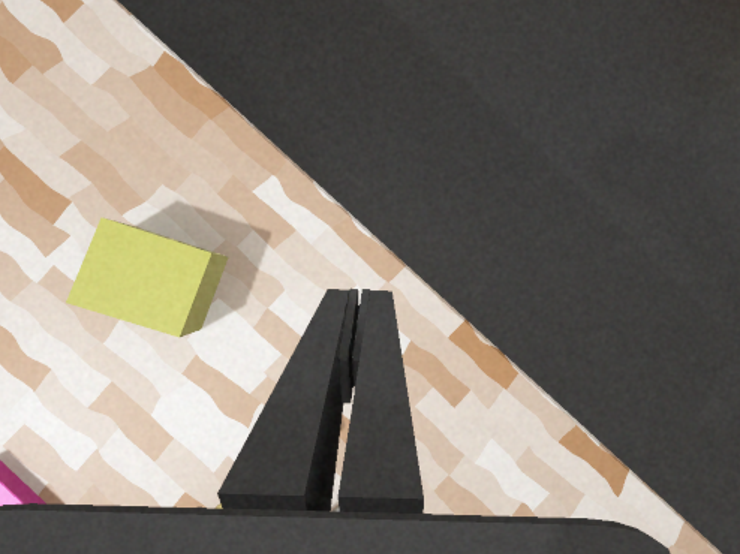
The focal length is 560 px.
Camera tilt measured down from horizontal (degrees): 87 degrees
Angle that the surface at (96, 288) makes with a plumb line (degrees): 90 degrees
